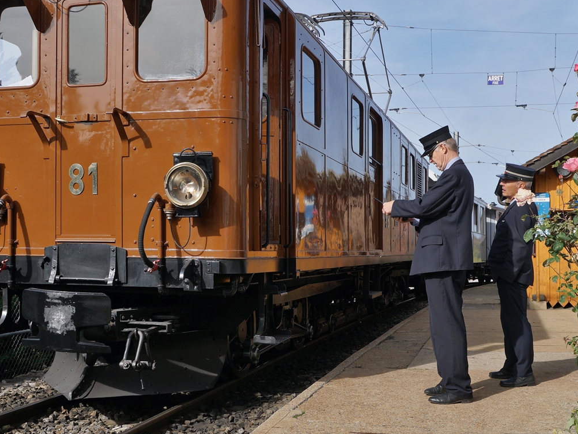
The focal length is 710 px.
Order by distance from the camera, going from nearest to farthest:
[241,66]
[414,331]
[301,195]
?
[241,66]
[301,195]
[414,331]

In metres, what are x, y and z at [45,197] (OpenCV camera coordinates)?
(-1.94, -0.16, 5.74)

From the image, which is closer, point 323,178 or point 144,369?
point 144,369

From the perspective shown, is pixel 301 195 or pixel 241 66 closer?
pixel 241 66

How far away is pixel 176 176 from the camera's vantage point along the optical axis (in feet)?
17.2

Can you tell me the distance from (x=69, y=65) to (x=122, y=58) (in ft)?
1.63

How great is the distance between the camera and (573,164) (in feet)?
14.1

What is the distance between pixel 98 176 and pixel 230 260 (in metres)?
1.28

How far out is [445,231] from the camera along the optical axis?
5711 millimetres

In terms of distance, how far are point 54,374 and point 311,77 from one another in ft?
12.1

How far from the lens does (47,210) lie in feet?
18.8

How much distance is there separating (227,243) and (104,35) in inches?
78.9

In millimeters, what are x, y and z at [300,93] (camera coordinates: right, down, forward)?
(106, -1172, 6729)

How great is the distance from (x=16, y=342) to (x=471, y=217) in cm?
578

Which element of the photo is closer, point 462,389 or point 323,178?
point 462,389

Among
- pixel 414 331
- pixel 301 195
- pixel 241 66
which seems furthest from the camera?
pixel 414 331

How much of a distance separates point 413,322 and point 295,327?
150 inches

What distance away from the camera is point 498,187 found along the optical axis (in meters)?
6.65

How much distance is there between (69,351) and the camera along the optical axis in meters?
5.26

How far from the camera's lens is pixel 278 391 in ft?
22.7

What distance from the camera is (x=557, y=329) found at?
10.9 metres

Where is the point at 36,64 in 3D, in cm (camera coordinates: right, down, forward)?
(-208, -126, 591)

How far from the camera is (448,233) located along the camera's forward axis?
5.70 m
